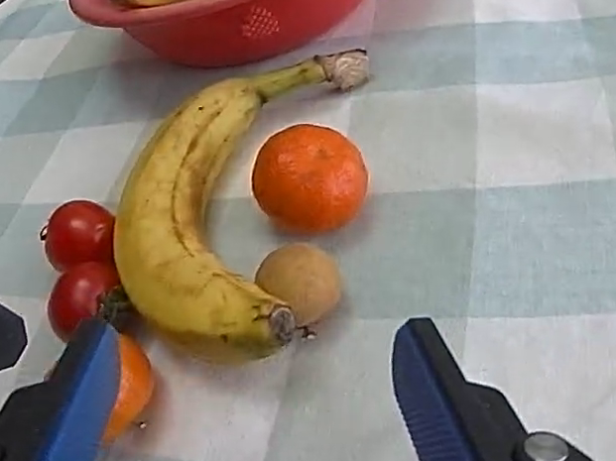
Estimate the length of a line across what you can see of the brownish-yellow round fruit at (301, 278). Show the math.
True size ~ 2.6 cm
Edges: (273, 251), (333, 308)
Size in pixels = sqrt((333 - 273)**2 + (308 - 251)**2) = 83 px
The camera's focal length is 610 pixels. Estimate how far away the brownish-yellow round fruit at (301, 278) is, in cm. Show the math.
Depth = focal length * true size / size in pixels = 610 * 2.6 / 83 = 19.1 cm
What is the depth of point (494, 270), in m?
0.181
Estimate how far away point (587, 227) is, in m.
0.178
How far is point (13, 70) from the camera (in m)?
0.401
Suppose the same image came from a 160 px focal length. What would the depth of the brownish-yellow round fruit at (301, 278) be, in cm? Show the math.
Depth = focal length * true size / size in pixels = 160 * 2.6 / 83 = 5.0 cm
